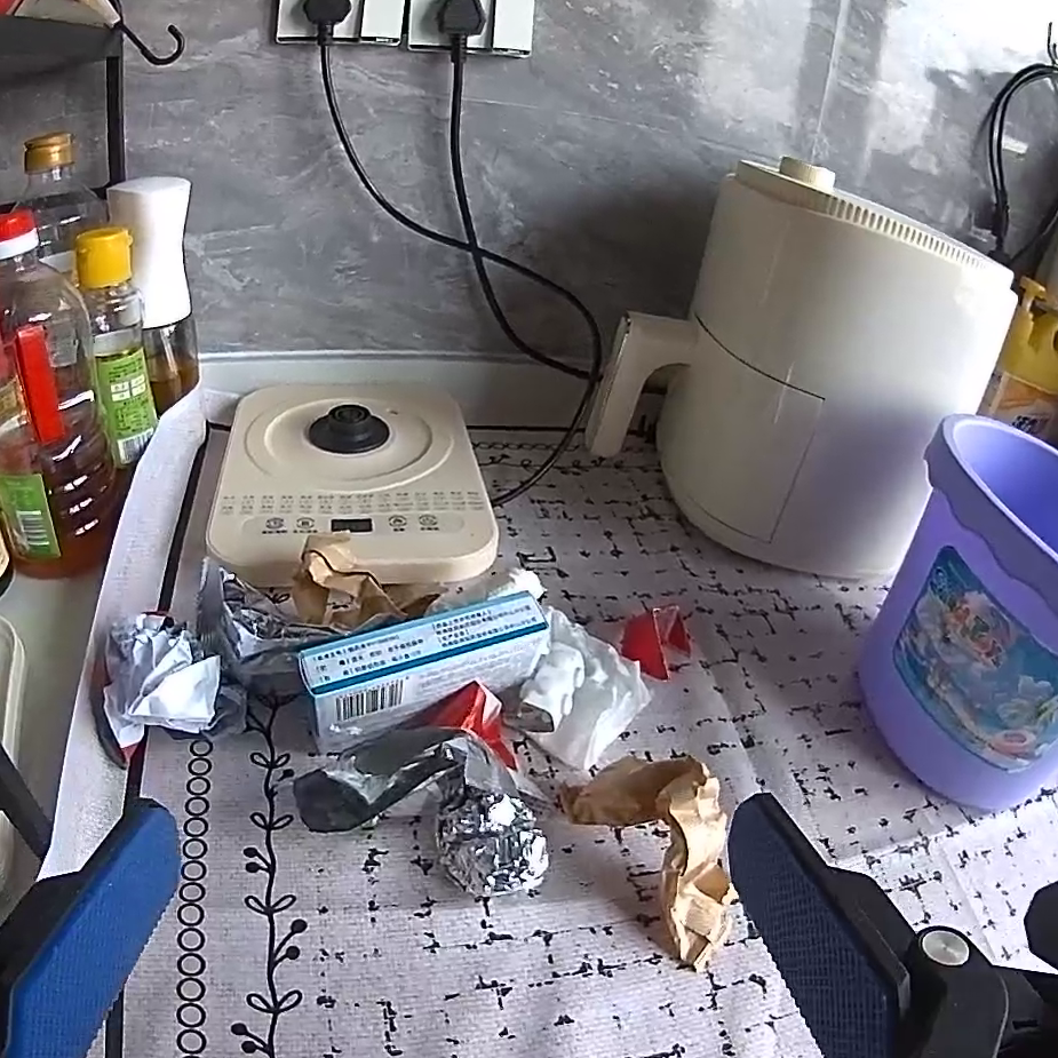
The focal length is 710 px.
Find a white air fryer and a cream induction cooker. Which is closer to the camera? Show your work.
White air fryer: at (841, 327), depth: about 33.5 cm
Cream induction cooker: at (365, 462), depth: about 45.6 cm
Depths: 33.5 < 45.6
Answer: white air fryer
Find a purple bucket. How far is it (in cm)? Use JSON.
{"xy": [1037, 602], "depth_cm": 22.5}
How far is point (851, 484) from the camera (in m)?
0.395
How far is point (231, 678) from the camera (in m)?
0.326
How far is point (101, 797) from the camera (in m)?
0.284
